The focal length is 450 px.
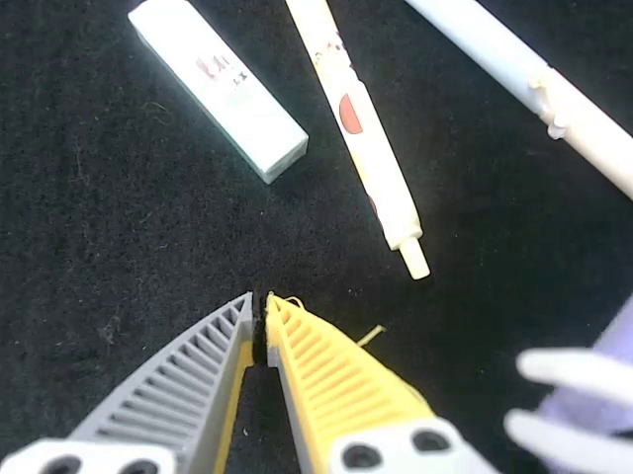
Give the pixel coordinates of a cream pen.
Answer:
(360,138)

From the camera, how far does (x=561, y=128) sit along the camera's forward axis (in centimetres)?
15.1

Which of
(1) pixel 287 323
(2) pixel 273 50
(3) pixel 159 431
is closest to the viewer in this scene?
(3) pixel 159 431

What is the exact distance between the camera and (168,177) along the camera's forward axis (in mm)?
168

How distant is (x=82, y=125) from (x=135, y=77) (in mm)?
28

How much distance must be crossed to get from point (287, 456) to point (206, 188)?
9.7 centimetres

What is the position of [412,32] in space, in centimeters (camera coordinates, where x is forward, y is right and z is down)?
(16.8, 3.6, -7.7)

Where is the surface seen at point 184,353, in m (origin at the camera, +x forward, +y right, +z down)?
(0.113, -0.033, 0.030)

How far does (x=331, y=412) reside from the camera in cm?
9.3

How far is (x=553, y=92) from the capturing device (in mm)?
152

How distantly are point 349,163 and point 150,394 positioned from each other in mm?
103

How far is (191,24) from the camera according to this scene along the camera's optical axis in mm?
163

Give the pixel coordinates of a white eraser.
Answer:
[219, 89]

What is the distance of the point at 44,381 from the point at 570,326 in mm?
180

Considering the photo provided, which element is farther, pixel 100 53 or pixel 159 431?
pixel 100 53

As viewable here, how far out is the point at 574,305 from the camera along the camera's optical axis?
0.478ft

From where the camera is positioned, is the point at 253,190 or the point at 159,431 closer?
the point at 159,431

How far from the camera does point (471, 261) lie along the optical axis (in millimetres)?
152

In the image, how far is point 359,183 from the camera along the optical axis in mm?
161
